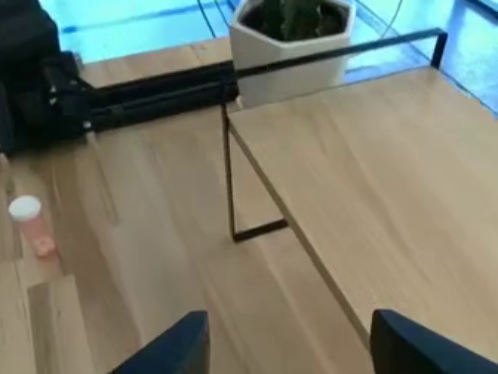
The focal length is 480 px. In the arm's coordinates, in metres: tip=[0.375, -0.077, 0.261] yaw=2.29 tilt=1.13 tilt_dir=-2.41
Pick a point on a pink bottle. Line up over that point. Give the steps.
Pink bottle: pixel (34, 227)
Going straight down, the gripper lands: below the image
Error right in the image ≈ -0.222 m
Error up in the image ≈ 0.265 m
Image right, in the arm's axes = (cos(yaw), sin(yaw)) = (cos(2.29), sin(2.29)) = (-0.659, 0.752)
Image up, in the arm's axes = (-sin(yaw), cos(yaw)) = (-0.752, -0.659)
Move = error right × image right + error up × image up = -0.222 × (-0.659, 0.752) + 0.265 × (-0.752, -0.659) = (-0.053, -0.342) m
Target = tip + move = (0.375, -0.077) + (-0.053, -0.342) = (0.322, -0.419) m
Distance to move = √((-0.053)² + (-0.342)²) = 0.346 m
Lined up already (within 0.02 m)? 0.346 ≥ 0.02, so no
